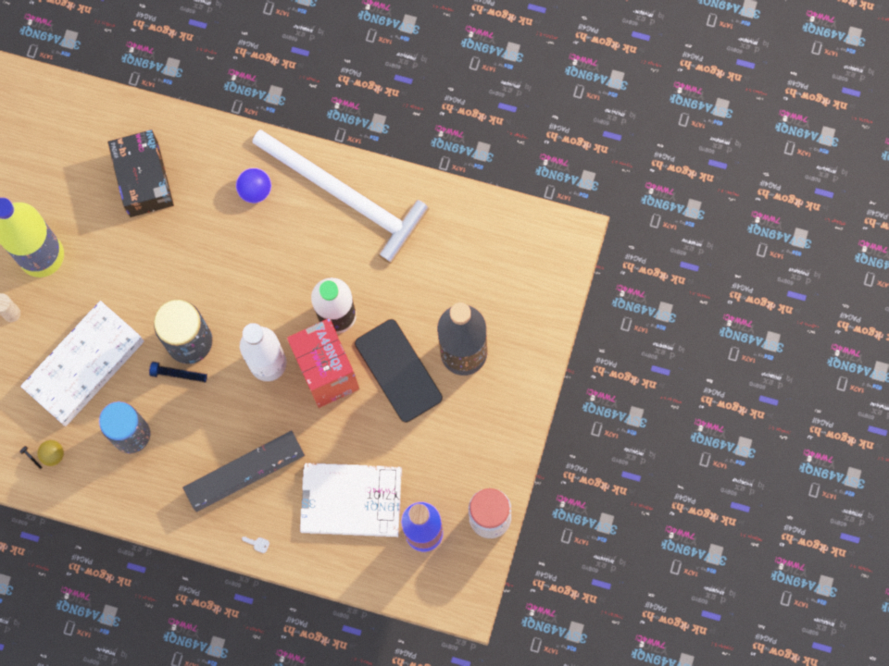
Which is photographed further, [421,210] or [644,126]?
[644,126]

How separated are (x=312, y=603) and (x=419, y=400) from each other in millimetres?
710

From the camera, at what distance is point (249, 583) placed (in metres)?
4.342

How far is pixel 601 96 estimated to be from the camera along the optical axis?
14.823ft

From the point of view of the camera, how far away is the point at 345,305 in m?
3.682

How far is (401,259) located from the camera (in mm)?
3832

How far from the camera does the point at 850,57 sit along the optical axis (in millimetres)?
4521

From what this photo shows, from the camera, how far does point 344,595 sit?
372.1 centimetres

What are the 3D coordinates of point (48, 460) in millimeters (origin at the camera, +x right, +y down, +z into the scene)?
(-628, 202, 3741)

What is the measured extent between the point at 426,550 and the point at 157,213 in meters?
0.711

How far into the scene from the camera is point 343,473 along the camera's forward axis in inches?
147.28

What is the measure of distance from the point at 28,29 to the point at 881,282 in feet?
5.608

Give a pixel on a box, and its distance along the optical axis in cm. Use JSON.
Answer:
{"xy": [140, 173], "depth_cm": 380.0}

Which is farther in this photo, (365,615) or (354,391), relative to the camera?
(365,615)

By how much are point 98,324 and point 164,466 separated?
25.3 cm

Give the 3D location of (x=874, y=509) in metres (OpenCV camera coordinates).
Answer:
(0.792, 0.325, 4.340)

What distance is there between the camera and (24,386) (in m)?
3.766
